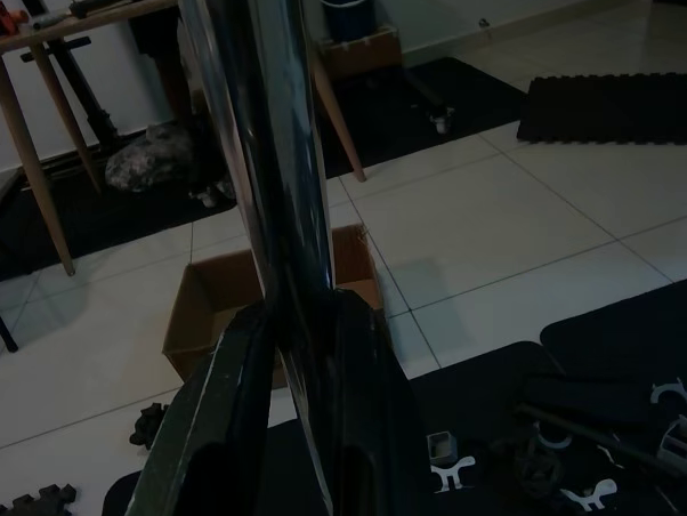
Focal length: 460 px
From where this photo was taken, how far away is pixel (271, 140), in cm? Just the number.
7.9

Of the two, pixel (619, 417) and pixel (187, 327), which is closest to the camera?
pixel (619, 417)

Estimate how far from the lens pixel (635, 513) is. Answer in cm. Just the number.
69.6

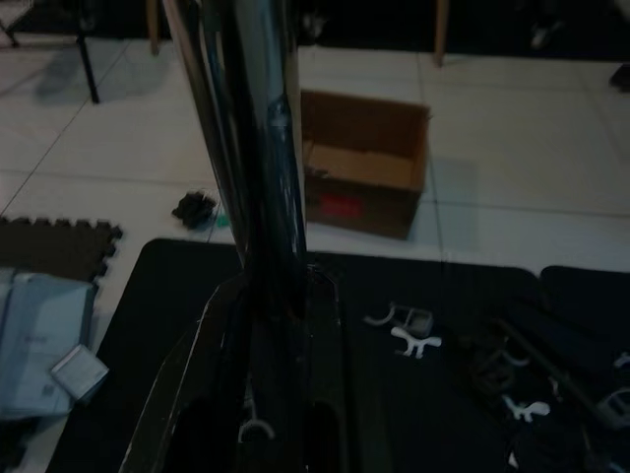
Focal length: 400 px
From where this photo was taken, how far away is pixel (439, 40), in cm? Just the number.
138.5

Of the two, pixel (518, 343) and pixel (610, 264), which is closest to the camera?
pixel (518, 343)

Estimate how far from the lens pixel (73, 359) is. Answer in cm. Just the number.
76.3

